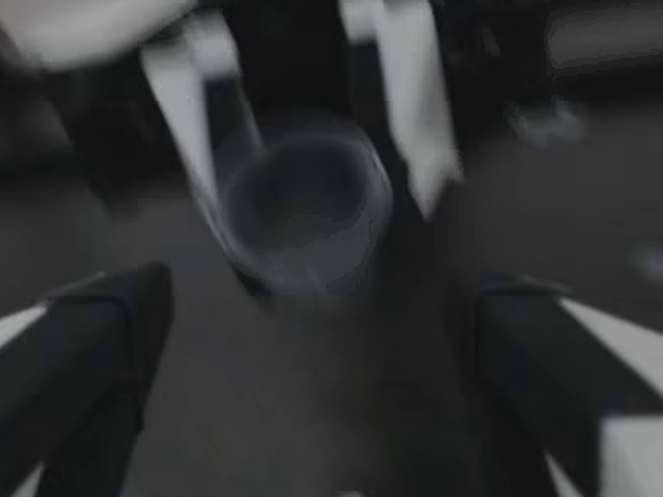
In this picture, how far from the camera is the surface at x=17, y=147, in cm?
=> 77.2 centimeters
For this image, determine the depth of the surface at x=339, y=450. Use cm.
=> 42.8 centimeters
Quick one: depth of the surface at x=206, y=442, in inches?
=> 17.5 inches
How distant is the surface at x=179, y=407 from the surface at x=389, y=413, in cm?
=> 10.4 centimeters
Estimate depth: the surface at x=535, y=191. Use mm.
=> 591 millimeters
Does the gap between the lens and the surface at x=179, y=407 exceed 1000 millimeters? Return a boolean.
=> false
